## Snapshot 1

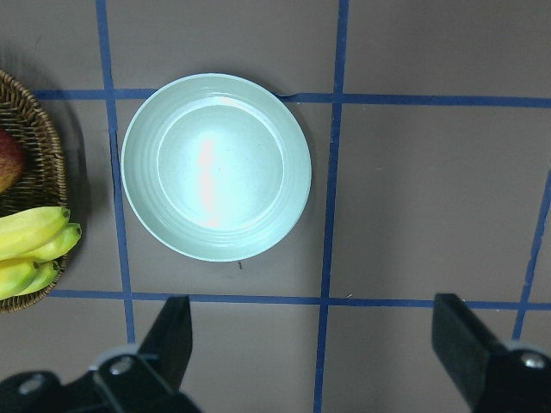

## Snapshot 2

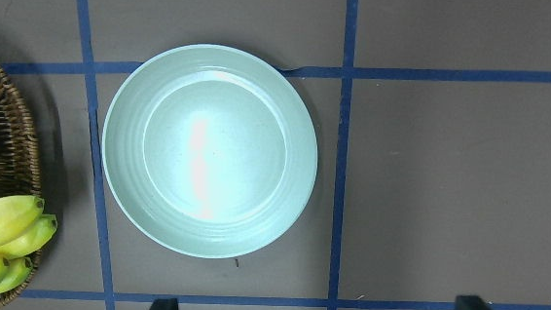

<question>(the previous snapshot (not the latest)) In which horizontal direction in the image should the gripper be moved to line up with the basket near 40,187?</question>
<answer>left</answer>
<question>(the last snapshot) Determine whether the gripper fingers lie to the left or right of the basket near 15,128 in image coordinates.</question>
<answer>right</answer>
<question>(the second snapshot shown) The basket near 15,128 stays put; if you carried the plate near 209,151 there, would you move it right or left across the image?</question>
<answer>left</answer>
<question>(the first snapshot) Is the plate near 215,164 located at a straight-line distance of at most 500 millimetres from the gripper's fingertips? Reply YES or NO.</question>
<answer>YES</answer>
